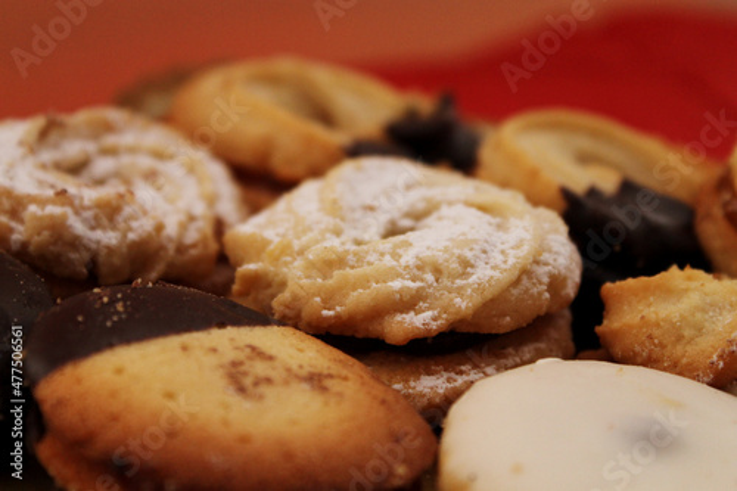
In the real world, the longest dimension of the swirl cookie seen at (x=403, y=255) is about 2 inches.
